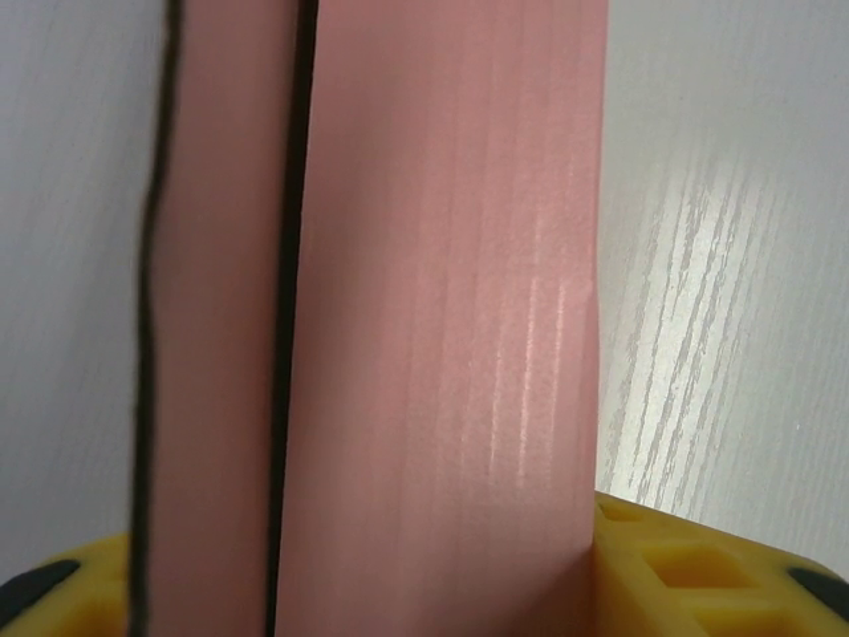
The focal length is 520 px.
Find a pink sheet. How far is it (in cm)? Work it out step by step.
Pixel: (438, 516)
Endpoints: (297, 312), (596, 323)
Size in pixels = sqrt((596 - 297)^2 + (323 - 312)^2) = 299 px
Real size ≈ 4.0 cm
Depth = focal length * real size / size in pixels = 520 * 4.0 / 299 = 7.0 cm
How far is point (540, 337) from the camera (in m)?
0.070
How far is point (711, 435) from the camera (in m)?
0.165
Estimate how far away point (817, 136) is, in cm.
16.7
